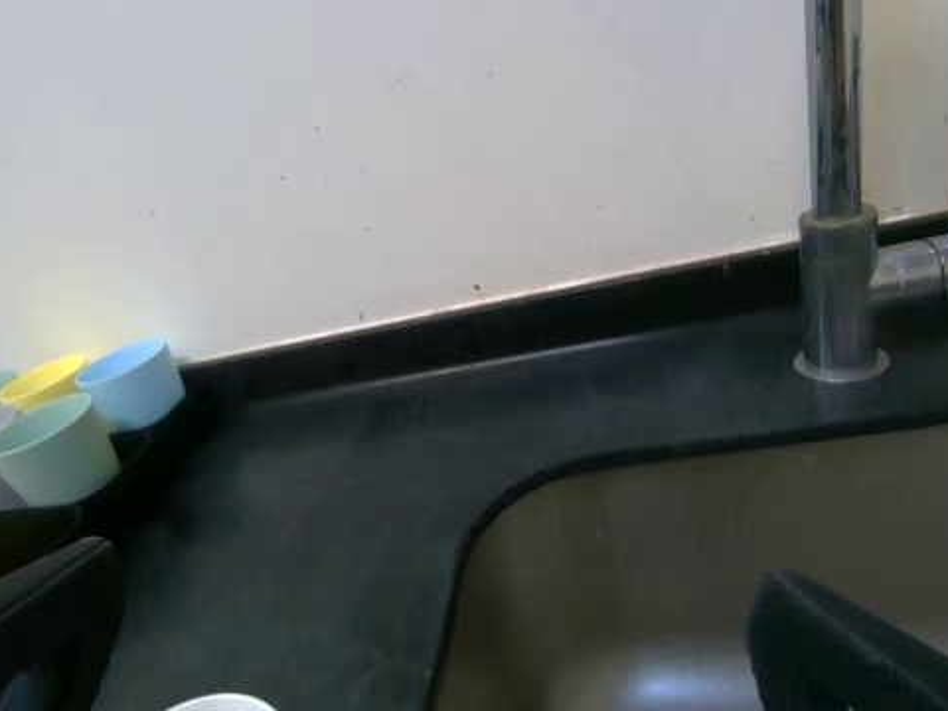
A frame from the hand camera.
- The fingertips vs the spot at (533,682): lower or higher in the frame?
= higher
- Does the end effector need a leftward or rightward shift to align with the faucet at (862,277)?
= right
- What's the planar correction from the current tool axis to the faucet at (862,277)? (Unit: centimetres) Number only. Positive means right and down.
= [23.1, 5.1]
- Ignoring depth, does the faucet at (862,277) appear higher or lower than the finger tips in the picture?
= higher
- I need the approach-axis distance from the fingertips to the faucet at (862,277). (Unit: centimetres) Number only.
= 27.0
